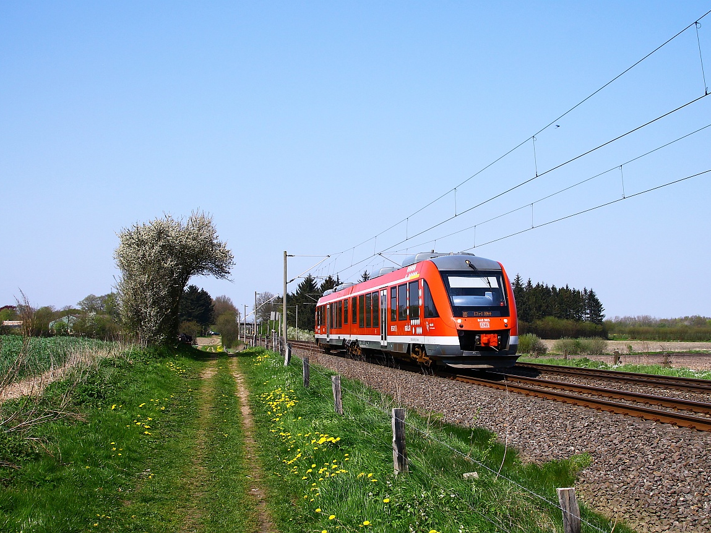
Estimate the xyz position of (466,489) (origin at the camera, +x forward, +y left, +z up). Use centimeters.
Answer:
(642, -119, -239)

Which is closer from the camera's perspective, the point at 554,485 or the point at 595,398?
the point at 554,485

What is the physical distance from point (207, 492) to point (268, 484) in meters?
0.78

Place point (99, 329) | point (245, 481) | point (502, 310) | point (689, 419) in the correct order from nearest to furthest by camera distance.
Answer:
point (245, 481) → point (689, 419) → point (502, 310) → point (99, 329)

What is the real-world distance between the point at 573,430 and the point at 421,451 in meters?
3.19

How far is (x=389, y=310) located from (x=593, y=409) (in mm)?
10201

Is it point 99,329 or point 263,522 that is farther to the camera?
point 99,329

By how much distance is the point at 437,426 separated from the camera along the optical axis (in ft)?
38.2

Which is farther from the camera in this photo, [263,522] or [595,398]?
[595,398]

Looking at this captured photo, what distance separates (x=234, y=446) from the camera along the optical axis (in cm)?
972

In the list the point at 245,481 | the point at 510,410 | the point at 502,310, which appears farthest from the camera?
the point at 502,310

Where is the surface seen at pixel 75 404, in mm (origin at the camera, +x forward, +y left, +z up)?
(10770, 5041, -2478)

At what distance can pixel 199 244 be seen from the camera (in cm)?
3061

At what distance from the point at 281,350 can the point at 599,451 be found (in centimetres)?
1649

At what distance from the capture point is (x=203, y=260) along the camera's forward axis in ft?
105

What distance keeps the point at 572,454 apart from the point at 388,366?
43.6 ft

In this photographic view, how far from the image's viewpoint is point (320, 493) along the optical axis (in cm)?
682

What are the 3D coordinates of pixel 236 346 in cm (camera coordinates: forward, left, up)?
(6437, 1283, -862)

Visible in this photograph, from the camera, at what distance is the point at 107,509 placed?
6.63 metres

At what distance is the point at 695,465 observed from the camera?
7.79 metres

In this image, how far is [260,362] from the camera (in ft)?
75.8

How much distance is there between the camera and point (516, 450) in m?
9.95

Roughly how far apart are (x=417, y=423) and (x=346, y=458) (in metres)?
3.28
